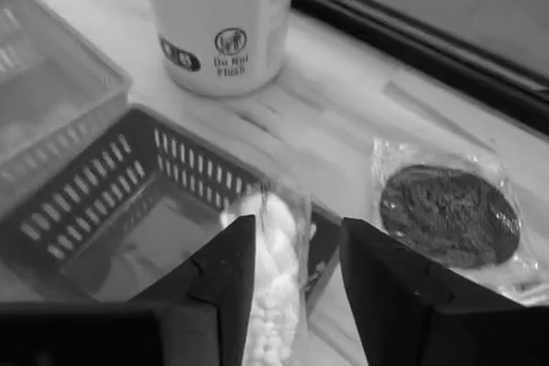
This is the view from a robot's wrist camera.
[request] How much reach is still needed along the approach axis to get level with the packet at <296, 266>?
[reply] 35 millimeters
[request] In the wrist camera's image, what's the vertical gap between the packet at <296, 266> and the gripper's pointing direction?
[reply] 39 millimeters down
